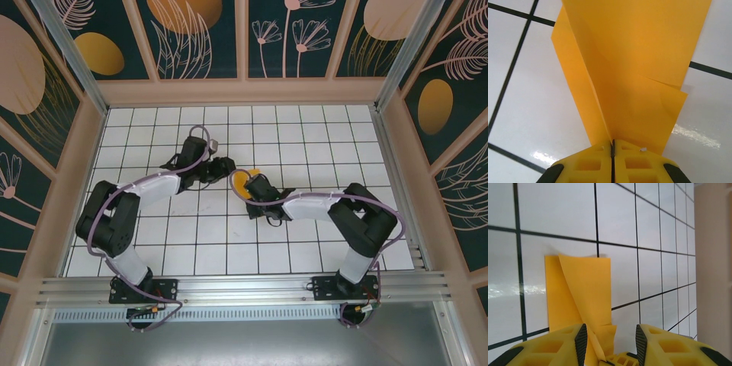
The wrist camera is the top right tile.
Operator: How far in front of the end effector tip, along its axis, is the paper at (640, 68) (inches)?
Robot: 1.0 in
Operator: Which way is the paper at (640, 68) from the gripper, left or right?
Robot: right
